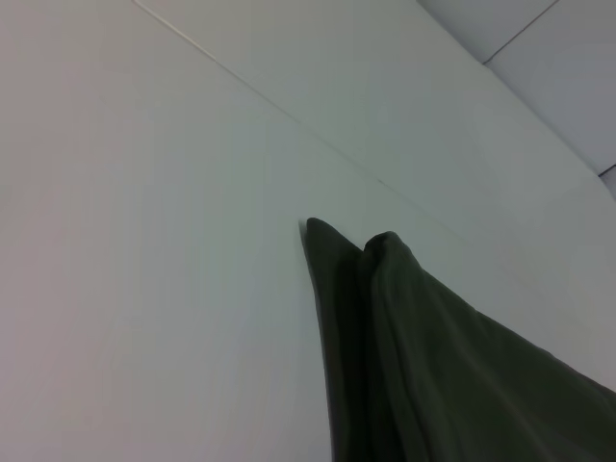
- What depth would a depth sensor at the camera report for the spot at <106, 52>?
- 28.0 centimeters.
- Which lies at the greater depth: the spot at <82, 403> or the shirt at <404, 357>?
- The shirt at <404, 357>.
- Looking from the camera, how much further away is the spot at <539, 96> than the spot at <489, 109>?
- 20.2 centimeters.
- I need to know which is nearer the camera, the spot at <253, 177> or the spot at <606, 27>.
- The spot at <253, 177>.
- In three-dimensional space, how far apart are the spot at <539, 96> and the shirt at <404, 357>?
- 86.9 centimeters.
